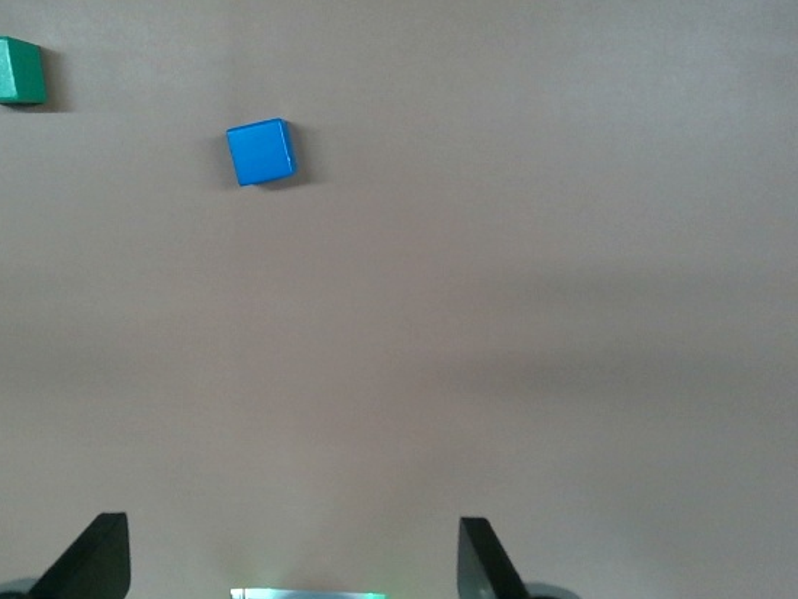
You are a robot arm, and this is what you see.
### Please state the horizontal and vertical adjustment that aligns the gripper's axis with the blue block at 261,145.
5.2 cm to the left; 17.8 cm up

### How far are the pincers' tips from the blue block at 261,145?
Approx. 39.5 cm

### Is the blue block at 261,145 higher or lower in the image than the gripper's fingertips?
Higher

